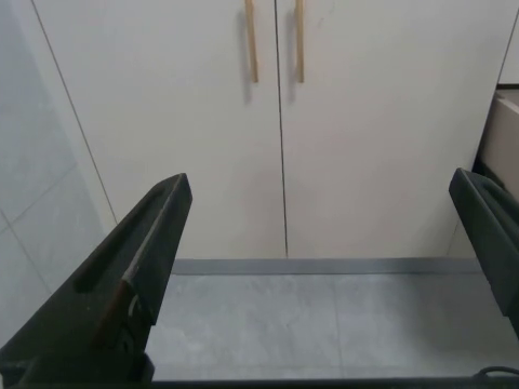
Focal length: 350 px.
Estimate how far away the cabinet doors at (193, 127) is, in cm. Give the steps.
Real size: about 38.6 cm
Edge pixels: (83, 132), (280, 124)
Apparent size = sqrt((280 - 83)^2 + (132 - 124)^2) = 197 px
Depth = focal length * real size / apparent size = 350 * 38.6 / 197 = 68.6 cm
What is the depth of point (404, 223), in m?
0.829
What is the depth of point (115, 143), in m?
0.697
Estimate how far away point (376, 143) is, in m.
0.709
